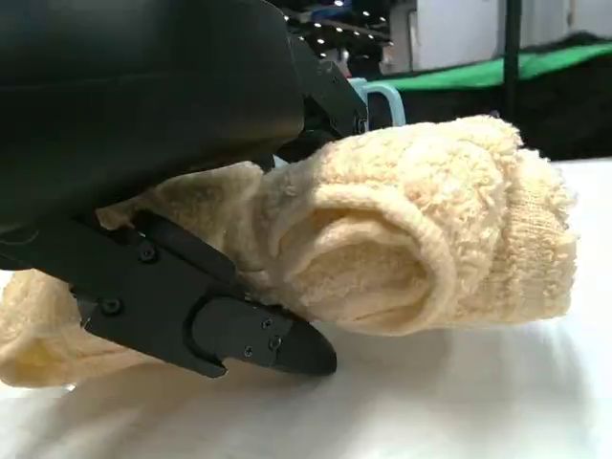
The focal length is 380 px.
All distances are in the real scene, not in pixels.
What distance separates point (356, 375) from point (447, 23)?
71.74 inches

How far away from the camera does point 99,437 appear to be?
0.379 feet

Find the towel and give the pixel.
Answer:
[430, 230]

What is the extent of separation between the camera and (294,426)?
108 mm

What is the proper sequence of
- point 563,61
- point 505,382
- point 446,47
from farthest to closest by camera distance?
point 446,47 → point 563,61 → point 505,382

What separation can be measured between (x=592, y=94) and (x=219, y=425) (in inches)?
29.45

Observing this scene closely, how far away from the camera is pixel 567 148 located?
2.093 ft

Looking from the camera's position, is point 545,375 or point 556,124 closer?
point 545,375

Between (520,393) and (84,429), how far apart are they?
0.441 ft

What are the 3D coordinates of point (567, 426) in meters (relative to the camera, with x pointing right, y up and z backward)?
(0.065, -0.050, -0.094)

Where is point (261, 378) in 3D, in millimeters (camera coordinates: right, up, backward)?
(-17, -51, -131)

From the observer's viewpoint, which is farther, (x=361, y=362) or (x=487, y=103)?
(x=487, y=103)

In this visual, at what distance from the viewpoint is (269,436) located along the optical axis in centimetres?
10.6

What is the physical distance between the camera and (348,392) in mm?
118

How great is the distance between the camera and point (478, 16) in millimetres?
1498

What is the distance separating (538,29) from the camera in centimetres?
144.7

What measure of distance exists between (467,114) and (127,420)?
2.389ft

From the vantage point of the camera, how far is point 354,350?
0.137 meters
